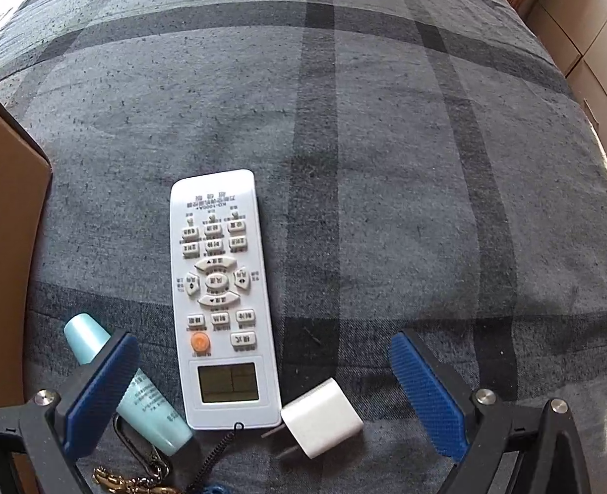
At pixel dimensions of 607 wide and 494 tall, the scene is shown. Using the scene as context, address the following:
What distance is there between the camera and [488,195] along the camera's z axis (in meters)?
0.179

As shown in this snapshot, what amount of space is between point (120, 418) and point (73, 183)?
0.506 feet

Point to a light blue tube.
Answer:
(133,390)

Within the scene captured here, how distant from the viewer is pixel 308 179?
0.173 meters

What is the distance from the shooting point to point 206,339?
133 mm

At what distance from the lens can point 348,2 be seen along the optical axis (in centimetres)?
24.9

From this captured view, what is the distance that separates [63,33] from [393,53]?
1.294 ft

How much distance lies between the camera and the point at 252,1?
0.239 m

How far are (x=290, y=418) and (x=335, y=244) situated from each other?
0.293 ft

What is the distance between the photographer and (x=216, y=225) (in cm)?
14.7

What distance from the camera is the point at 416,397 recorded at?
3.53 inches

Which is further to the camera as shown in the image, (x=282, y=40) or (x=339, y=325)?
(x=282, y=40)

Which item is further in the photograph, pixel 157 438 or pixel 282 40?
pixel 282 40

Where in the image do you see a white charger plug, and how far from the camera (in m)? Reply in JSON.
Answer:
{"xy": [321, 425], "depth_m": 0.116}

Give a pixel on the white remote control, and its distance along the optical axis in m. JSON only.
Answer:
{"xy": [223, 297], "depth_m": 0.137}

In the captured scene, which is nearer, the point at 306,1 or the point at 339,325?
the point at 339,325

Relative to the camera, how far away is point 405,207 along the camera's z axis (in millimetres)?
171

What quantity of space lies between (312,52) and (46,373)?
300 millimetres

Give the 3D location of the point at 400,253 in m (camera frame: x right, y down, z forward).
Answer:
(0.053, 0.004, 0.161)

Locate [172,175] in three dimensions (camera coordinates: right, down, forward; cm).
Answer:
(-7.8, -4.3, 16.9)
